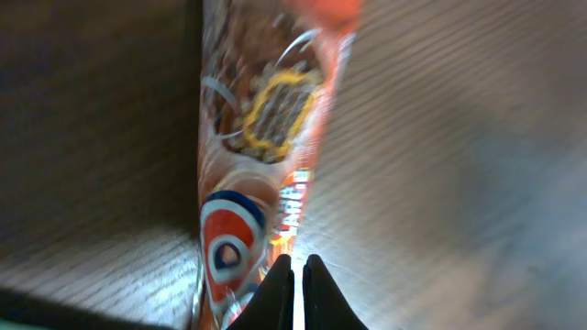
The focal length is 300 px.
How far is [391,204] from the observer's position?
139 mm

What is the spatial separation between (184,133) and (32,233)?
0.175ft

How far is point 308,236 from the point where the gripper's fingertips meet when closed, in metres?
0.03

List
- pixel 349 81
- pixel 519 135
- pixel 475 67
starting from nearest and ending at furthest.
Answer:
pixel 349 81, pixel 475 67, pixel 519 135

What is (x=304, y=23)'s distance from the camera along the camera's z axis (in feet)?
0.29

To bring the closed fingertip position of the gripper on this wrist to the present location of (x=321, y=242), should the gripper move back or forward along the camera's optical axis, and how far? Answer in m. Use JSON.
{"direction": "forward", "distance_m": 0.034}

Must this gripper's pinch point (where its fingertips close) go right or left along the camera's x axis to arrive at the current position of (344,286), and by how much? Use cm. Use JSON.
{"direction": "right", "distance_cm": 2.4}

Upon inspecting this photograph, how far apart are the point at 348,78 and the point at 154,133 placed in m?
0.07

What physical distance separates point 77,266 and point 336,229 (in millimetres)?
95

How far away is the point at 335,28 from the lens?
9.6 centimetres

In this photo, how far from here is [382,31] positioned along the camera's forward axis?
0.391 ft

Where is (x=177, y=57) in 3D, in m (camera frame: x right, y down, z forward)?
(-0.037, -0.034, 0.093)

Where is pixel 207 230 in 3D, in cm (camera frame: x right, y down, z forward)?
(-2.8, 2.1, 9.4)

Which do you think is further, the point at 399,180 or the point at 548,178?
the point at 548,178

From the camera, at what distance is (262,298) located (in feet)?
0.22

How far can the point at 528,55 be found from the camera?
0.15 meters

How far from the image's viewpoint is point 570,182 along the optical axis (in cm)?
19.4

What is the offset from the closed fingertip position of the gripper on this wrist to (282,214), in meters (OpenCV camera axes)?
(-0.003, -0.017, 0.003)

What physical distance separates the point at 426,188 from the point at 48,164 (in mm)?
149

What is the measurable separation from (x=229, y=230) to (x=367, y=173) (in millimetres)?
67

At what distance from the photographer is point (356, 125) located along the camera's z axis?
12.4 centimetres

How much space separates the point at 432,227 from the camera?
0.502 ft

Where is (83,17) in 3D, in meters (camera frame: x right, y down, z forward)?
(-0.059, -0.041, 0.082)

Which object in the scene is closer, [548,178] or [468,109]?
[468,109]

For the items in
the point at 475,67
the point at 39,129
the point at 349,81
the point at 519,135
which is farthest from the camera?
the point at 519,135

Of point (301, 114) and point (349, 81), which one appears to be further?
point (349, 81)
